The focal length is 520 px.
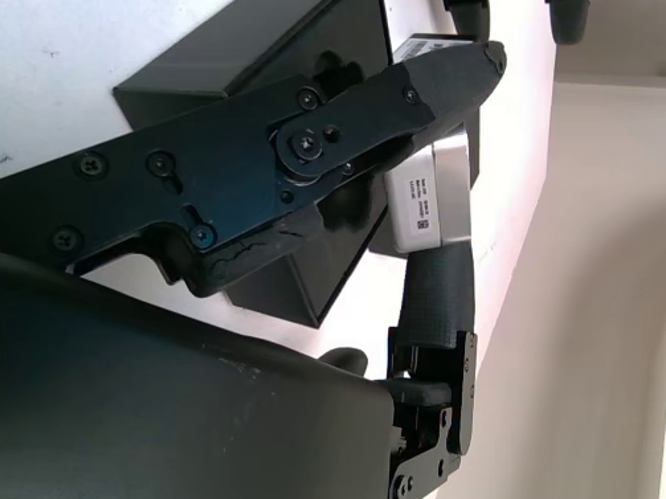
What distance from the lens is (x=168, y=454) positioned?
0.204 feet

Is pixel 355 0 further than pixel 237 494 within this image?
Yes

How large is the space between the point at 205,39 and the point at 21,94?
5.2 centimetres

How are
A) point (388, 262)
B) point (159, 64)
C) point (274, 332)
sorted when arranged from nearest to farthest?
point (159, 64) < point (274, 332) < point (388, 262)

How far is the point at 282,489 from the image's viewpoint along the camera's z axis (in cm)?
7.6

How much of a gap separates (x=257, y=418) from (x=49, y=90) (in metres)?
0.10

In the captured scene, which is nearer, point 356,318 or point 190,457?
point 190,457

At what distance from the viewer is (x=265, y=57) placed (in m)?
0.13

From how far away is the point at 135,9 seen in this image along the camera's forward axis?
14.0 cm

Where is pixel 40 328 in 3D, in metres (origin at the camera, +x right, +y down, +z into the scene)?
(-0.030, 0.008, 0.053)

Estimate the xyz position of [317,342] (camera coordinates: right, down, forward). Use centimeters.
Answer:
(-0.8, 4.6, 25.7)

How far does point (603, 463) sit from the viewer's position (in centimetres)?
62.6

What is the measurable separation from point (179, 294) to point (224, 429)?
98 millimetres

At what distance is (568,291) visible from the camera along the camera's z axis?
79.8 cm

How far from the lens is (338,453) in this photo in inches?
3.38

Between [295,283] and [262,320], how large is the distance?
0.05m

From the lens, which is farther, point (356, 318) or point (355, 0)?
point (356, 318)

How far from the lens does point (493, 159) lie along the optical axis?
1.791ft

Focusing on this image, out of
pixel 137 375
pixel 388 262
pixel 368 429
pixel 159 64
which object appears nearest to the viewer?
pixel 137 375

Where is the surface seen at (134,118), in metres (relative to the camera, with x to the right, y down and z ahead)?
(-0.053, -0.035, 0.141)

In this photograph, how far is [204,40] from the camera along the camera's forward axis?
15.0 cm
